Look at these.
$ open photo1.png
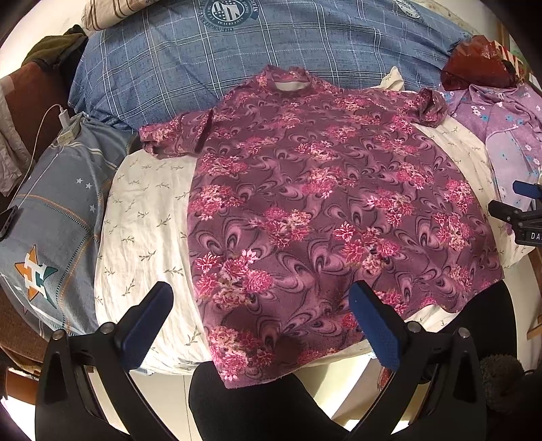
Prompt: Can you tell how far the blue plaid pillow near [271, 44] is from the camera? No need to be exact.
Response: approx. 39 cm

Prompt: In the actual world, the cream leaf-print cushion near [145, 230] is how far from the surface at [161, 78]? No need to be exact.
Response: approx. 42 cm

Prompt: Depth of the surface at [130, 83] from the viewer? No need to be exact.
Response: approx. 39 cm

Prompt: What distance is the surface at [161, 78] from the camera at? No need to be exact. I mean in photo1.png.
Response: approx. 40 cm

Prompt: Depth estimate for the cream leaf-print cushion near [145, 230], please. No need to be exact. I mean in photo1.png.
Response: approx. 25 cm

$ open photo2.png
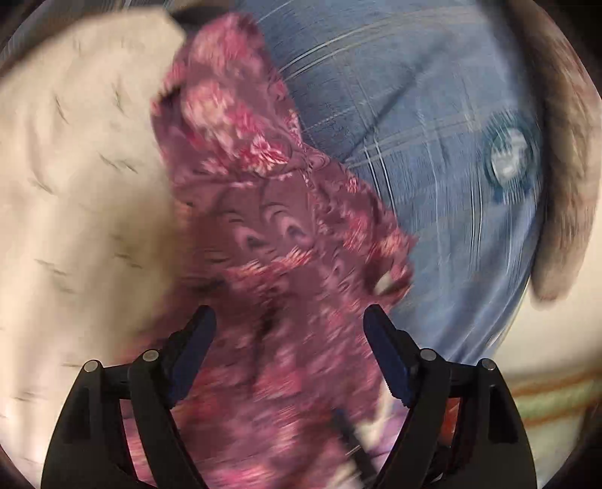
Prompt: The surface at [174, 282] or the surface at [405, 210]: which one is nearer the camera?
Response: the surface at [174, 282]

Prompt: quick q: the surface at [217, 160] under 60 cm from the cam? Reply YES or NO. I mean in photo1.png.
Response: YES

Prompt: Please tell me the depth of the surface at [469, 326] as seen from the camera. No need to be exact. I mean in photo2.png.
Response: approx. 40 cm

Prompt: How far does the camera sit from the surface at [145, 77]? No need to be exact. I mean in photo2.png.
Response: approx. 10 cm

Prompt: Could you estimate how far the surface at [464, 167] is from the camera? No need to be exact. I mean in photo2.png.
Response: approx. 26 cm

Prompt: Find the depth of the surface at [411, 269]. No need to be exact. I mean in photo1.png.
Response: approx. 16 cm

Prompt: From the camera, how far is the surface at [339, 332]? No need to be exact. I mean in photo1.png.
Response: approx. 17 cm

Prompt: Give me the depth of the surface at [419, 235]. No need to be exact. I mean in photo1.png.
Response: approx. 19 cm

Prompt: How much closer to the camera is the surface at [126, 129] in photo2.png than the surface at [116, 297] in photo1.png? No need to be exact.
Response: 11 cm

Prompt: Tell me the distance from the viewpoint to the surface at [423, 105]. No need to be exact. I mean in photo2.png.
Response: approx. 22 cm

